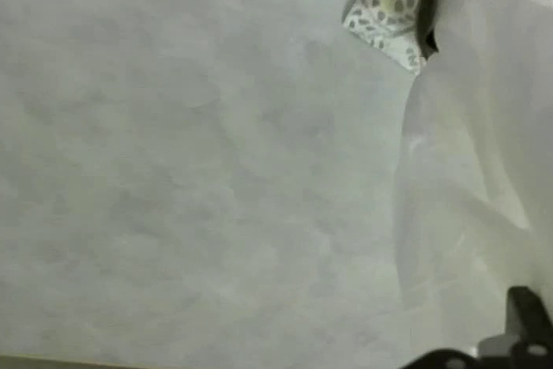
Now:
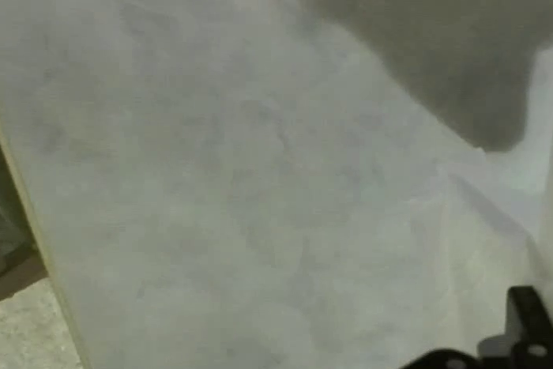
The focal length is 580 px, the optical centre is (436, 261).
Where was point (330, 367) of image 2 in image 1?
[45, 137]
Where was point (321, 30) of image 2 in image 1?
out of view
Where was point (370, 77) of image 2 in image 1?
out of view
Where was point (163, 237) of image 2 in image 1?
out of view
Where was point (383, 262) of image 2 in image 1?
[73, 16]
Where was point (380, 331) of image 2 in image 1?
[87, 97]
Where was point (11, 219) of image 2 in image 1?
out of view
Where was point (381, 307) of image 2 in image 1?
[82, 69]
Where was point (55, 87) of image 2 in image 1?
out of view
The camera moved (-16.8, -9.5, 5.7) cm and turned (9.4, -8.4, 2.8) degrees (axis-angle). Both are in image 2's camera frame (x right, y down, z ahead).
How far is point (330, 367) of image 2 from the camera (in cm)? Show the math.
Match in image 1: (45, 137)
Lens distortion: small
With the camera's turn undone = (45, 137) rotated by (-9.4, 8.4, -2.8) degrees = (161, 255)
Disparity in x = 161 - 330 = -169 px
Pixels from centre = 161 - 436 = -275 px
Depth = (focal length * move right - pixels from centre * move ahead) / disparity = (580 * (-16.8) - (-275) * 5.7) / (-169) = (-9744 - (-1567.5)) / (-169) = -8176.5 / (-169) = 48.4 cm
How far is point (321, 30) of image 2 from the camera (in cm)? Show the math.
Match in image 1: out of view, so can't triangulate
Depth by eye: about 35.7 cm
